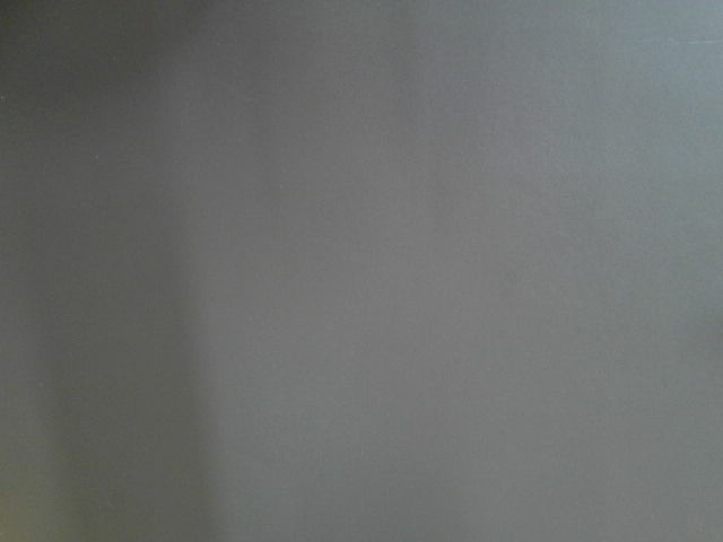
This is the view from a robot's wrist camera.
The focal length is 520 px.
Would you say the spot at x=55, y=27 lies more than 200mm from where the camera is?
yes
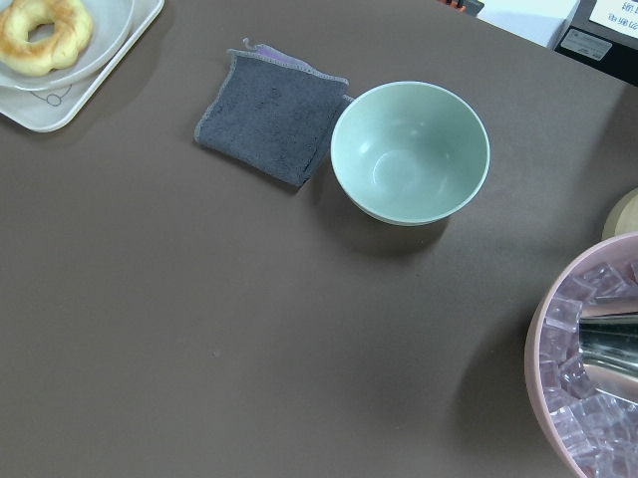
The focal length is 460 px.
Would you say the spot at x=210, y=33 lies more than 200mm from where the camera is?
yes
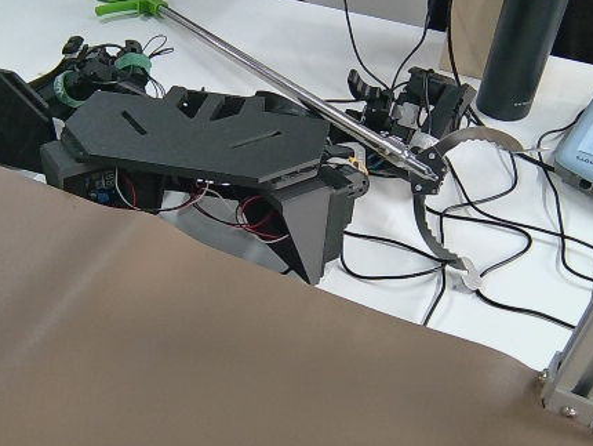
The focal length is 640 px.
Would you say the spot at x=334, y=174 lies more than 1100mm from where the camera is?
no
